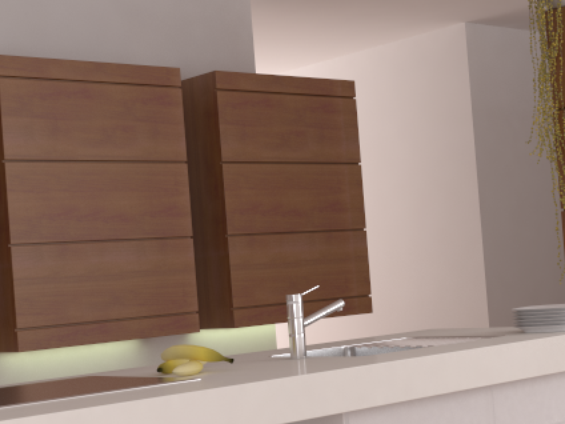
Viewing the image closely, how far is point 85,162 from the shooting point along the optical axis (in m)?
5.06

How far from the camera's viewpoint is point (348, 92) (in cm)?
608

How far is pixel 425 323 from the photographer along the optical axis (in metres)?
7.59

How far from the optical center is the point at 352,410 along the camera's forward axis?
269cm

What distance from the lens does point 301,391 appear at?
260 cm

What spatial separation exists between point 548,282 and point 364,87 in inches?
70.2

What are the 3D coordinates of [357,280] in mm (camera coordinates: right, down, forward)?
(384, 350, 5998)

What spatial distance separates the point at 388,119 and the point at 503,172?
876mm

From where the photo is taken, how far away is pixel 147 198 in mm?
5216

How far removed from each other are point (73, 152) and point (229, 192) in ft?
2.72

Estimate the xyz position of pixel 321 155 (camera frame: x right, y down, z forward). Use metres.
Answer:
(0.20, -0.28, 5.92)

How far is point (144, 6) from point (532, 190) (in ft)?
9.98

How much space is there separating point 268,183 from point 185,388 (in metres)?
3.22

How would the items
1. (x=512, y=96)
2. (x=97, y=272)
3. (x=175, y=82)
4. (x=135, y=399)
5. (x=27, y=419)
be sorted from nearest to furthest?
(x=27, y=419), (x=135, y=399), (x=97, y=272), (x=175, y=82), (x=512, y=96)

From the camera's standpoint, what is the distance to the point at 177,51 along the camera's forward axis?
19.2 feet

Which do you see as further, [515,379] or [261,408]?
[515,379]

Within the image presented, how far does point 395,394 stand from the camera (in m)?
2.79

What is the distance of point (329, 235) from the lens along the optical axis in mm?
5900

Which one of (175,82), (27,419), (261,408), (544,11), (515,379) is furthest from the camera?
(175,82)

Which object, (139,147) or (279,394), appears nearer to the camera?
(279,394)

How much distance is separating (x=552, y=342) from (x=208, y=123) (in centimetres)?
273

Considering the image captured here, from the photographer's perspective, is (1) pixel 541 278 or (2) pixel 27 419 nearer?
(2) pixel 27 419

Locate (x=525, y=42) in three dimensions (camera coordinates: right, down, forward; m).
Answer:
(1.58, -1.10, 7.68)
